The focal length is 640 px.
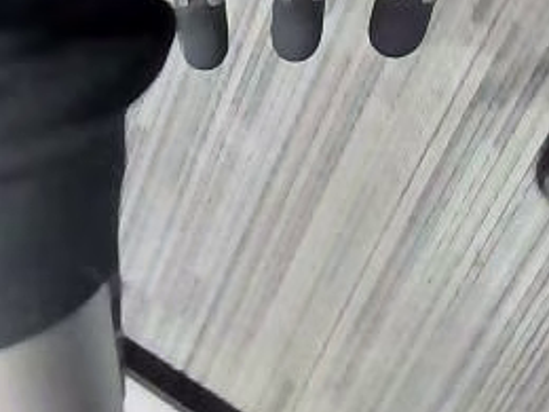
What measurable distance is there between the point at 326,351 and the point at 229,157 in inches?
8.75

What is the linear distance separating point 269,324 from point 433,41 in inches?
13.23

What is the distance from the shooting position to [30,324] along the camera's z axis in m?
0.066

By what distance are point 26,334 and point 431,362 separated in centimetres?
62.1

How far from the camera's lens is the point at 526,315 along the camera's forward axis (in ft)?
1.989

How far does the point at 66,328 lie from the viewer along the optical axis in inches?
2.74

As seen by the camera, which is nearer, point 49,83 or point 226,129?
point 49,83

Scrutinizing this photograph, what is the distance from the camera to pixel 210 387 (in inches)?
29.33

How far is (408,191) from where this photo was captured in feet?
2.012

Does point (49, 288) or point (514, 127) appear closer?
point (49, 288)

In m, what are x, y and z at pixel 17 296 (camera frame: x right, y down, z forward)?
(-0.025, 0.009, 0.064)

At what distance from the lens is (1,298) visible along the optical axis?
63mm

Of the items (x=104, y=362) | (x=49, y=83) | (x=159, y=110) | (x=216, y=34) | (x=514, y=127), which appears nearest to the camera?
(x=49, y=83)

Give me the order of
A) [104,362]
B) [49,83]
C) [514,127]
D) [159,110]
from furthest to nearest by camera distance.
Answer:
[159,110], [514,127], [104,362], [49,83]

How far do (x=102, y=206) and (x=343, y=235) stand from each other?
58.5 centimetres

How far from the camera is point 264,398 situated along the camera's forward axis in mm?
723

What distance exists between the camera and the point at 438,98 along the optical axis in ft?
1.911

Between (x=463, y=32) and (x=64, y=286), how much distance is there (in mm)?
552

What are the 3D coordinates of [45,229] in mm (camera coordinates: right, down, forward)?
(-22, 2, 63)

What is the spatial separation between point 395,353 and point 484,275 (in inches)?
4.71

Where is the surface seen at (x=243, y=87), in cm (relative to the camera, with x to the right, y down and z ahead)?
(-3.3, -12.0, 64.2)

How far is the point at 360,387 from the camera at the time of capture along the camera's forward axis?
68.1 cm

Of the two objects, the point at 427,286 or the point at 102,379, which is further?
the point at 427,286
